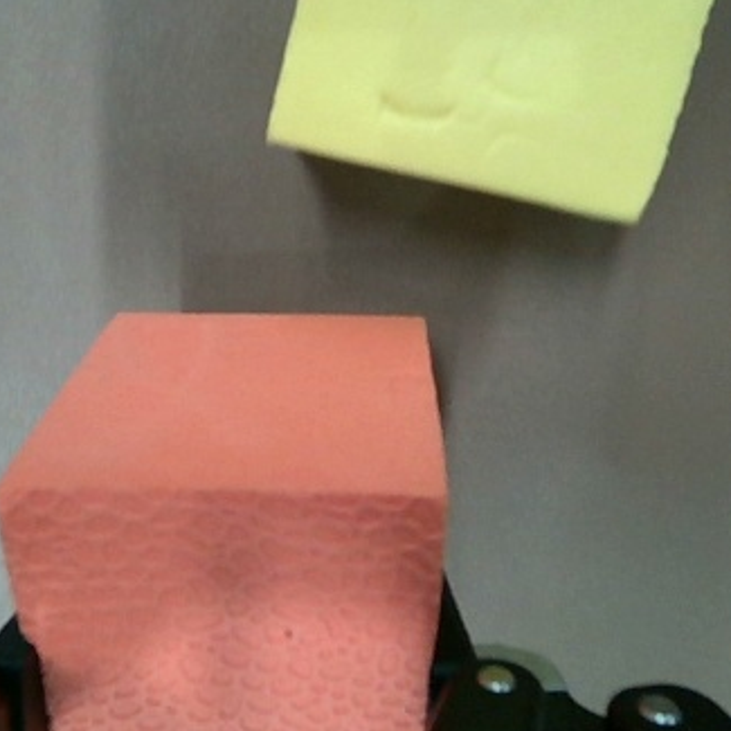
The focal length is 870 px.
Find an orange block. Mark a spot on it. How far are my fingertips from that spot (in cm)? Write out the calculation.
Where the fingertips would meet: pixel (249, 622), depth ≈ 16.4 cm
Orange block: pixel (223, 498), depth ≈ 11.1 cm
Forward = object depth - fingertip depth = 11.1 - 16.4 = -5.3 cm
Right of the fingertips ≈ 0.0 cm
Down from the fingertips ≈ -3.6 cm
Straight-line distance = √(forward² + right² + down²) = √((-5.3)² + 0.0² + (-3.6)²) = 6.4 cm
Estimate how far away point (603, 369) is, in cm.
20.8
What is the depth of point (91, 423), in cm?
12.7
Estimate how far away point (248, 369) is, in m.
0.146
